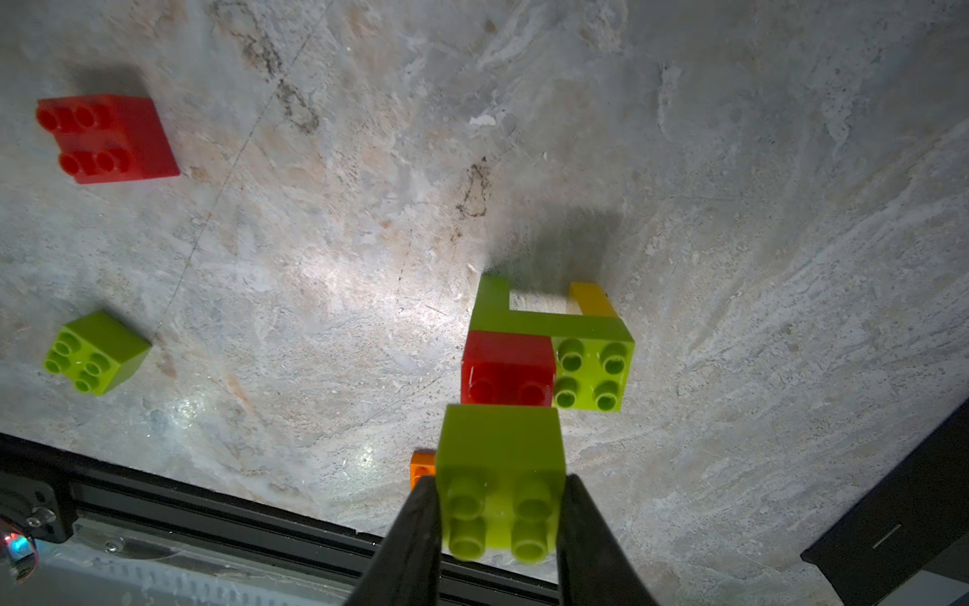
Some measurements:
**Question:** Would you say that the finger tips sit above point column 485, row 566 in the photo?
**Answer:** Yes.

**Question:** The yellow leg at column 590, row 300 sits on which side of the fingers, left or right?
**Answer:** Going by the photo, right.

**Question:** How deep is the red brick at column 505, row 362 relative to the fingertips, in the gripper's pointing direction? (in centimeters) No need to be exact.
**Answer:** Around 3 cm to go.

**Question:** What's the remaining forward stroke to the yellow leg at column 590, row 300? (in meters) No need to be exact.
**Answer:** Still 0.08 m.

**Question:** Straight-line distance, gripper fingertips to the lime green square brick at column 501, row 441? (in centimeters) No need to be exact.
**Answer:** 2 cm, roughly.

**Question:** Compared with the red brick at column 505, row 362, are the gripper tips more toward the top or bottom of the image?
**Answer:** The gripper tips are closer to the bottom edge than the red brick at column 505, row 362.

